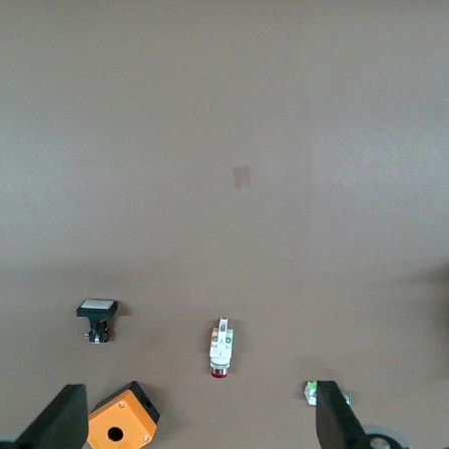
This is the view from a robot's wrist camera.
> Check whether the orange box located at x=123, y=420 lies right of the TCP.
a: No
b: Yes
a
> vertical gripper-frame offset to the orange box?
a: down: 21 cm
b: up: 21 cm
a
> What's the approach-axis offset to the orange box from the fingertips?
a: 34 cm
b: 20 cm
a
